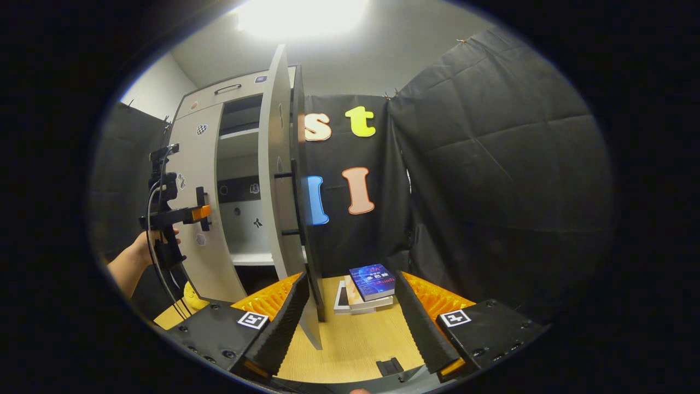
the point at (326, 81) depth from viewpoint: 548 mm.
measured depth of the point at (256, 308): 73 mm.
the point at (209, 225) depth: 198 mm.
